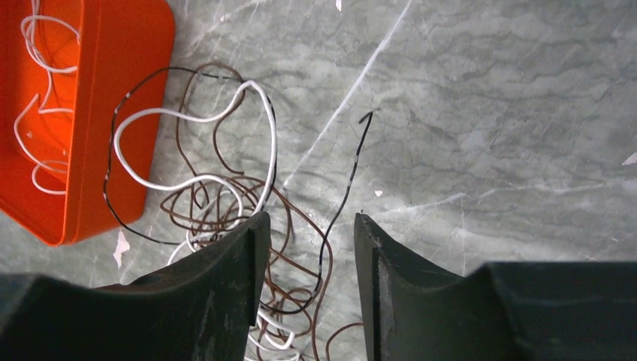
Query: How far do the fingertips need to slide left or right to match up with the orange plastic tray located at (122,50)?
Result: Left by 11.7 centimetres.
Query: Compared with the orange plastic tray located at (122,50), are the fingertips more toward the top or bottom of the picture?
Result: Bottom.
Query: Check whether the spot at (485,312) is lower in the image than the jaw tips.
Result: Yes.
